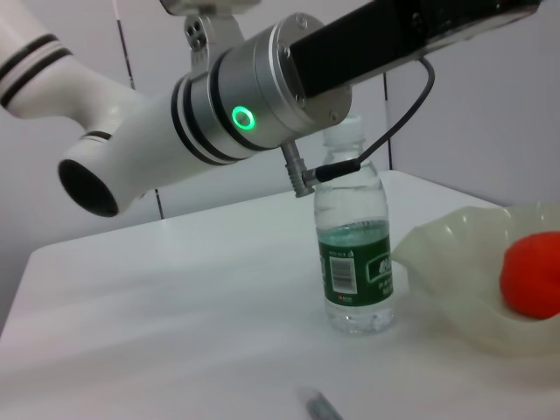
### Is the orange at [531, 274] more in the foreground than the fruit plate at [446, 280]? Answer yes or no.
yes

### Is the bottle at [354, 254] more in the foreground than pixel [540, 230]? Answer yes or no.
yes

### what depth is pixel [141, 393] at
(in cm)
40 cm

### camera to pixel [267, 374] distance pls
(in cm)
40 cm

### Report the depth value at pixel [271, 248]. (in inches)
26 in

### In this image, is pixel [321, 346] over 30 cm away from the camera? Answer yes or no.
yes

